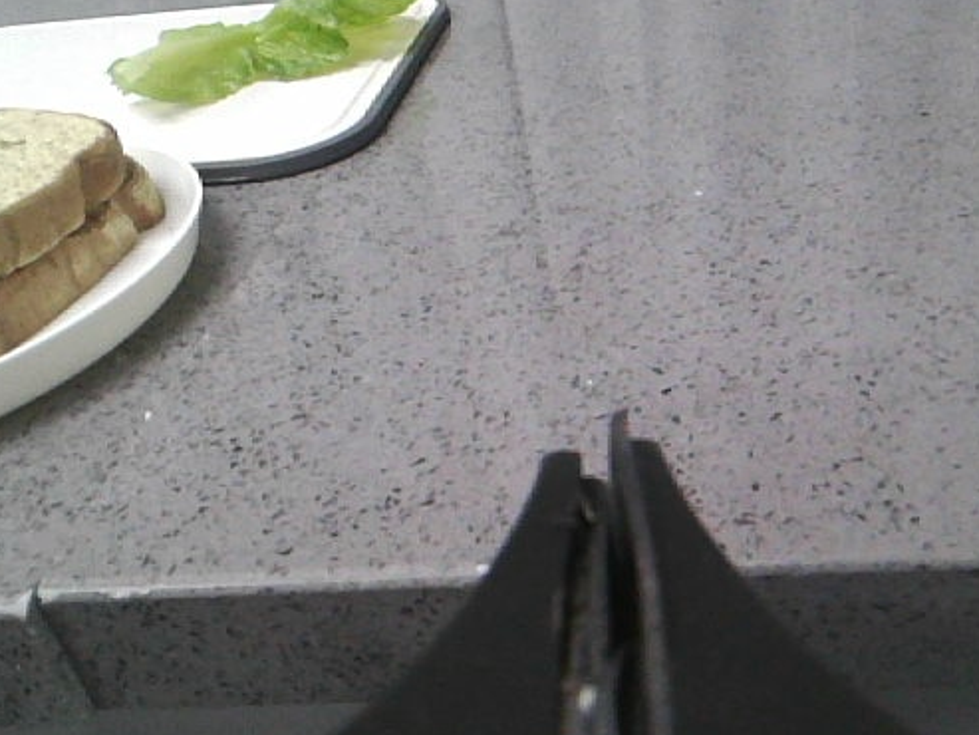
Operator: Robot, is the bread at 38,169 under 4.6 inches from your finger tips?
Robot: No.
